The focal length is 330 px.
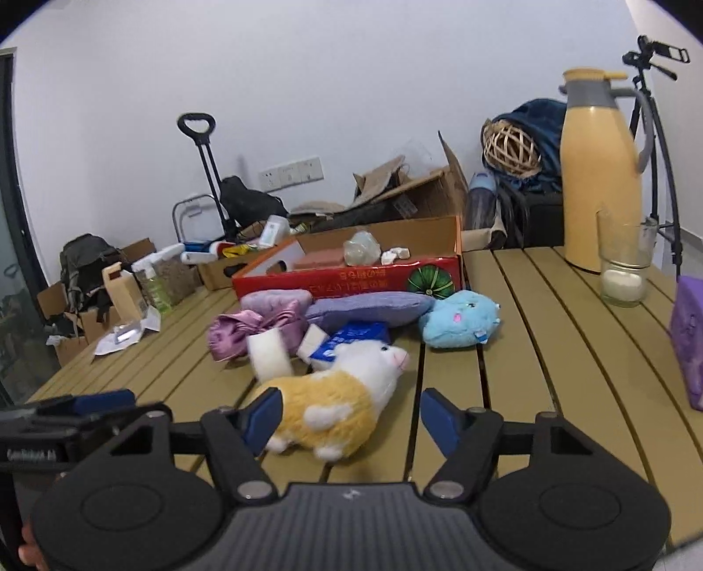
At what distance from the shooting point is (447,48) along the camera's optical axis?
777mm

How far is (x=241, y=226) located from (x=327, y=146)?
1.366 ft

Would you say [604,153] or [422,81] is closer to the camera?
[604,153]

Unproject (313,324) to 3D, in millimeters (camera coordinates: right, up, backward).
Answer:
(-43, -8, -342)

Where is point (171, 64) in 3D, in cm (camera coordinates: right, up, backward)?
(-79.9, 111.0, -93.6)

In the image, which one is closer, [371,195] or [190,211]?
[371,195]

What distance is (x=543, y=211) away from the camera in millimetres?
647

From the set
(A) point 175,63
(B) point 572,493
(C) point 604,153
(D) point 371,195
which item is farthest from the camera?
(A) point 175,63

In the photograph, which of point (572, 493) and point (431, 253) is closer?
point (572, 493)

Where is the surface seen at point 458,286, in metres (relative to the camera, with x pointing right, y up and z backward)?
(0.121, 0.036, -0.364)

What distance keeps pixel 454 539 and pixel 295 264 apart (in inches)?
22.96

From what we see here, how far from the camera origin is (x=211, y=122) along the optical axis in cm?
91.1

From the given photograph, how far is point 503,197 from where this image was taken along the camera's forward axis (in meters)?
0.554

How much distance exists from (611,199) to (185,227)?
1.541 metres

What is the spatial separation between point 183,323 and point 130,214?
126.4 cm

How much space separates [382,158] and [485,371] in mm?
960

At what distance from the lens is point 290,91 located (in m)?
0.963

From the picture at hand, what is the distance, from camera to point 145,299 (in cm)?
66.3

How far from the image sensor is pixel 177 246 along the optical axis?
0.675 meters

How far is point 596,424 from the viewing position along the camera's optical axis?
18.6 centimetres

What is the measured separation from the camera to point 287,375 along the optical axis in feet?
0.951

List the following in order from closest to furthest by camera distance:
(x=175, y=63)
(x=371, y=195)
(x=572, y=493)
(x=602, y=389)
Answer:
1. (x=572, y=493)
2. (x=602, y=389)
3. (x=371, y=195)
4. (x=175, y=63)

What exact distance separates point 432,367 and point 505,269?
10.16 inches
